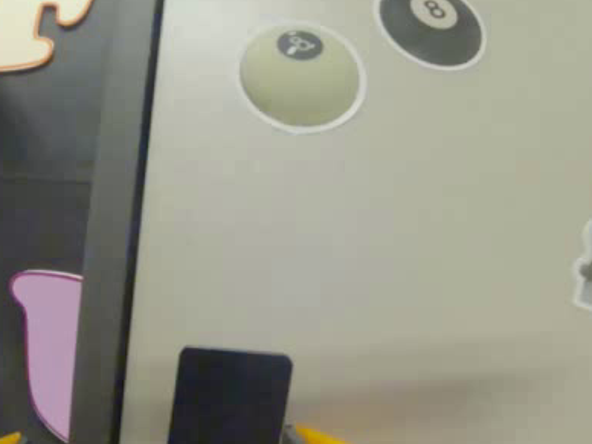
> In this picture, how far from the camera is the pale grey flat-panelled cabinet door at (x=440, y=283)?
6.2 inches.
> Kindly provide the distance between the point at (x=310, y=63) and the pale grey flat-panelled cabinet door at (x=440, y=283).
3.8 inches.
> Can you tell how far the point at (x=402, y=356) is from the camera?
6.0 inches.
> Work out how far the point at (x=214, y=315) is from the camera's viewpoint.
6.0 inches.
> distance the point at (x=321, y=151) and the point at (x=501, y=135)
2.7 inches.
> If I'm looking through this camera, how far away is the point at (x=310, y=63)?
6.8 inches.
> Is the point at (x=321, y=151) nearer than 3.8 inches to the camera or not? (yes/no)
No.
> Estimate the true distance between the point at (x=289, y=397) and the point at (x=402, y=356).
1.5 inches.
